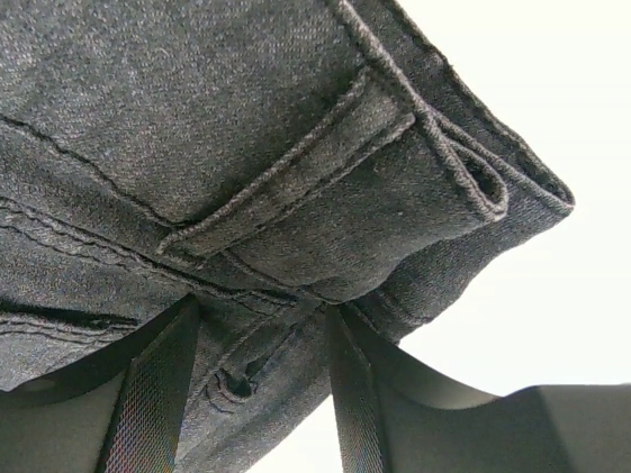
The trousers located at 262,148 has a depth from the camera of 8.9 cm.
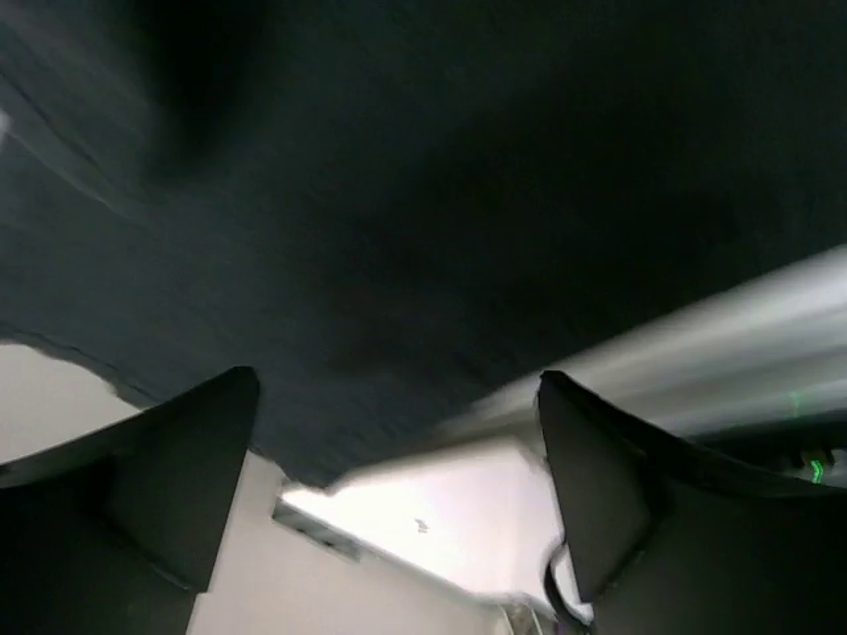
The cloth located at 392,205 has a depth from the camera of 14.6 cm.
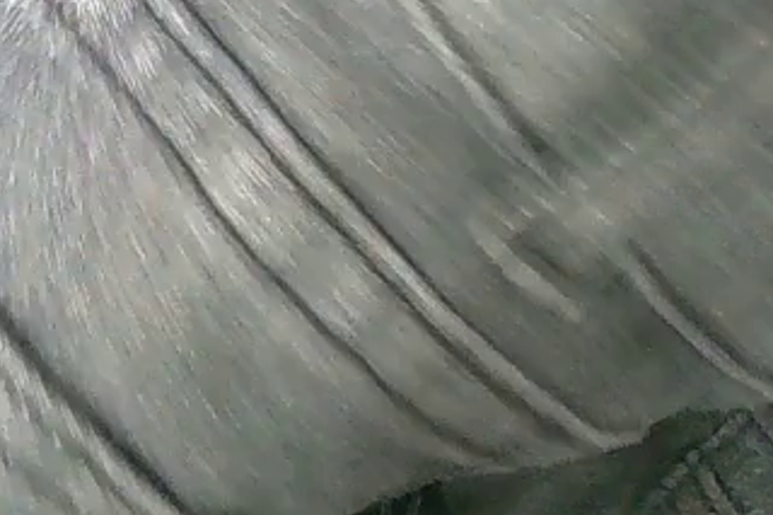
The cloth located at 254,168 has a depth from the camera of 11.0 cm.
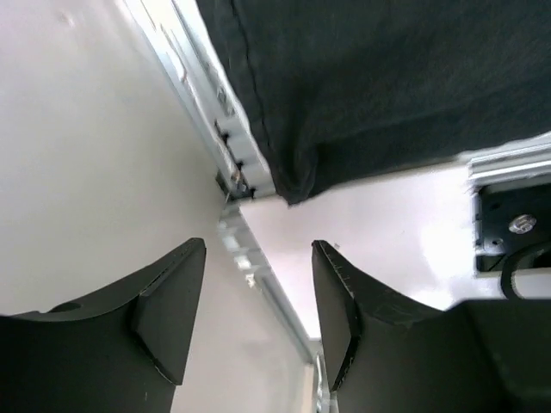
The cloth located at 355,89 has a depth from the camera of 23.1 cm.
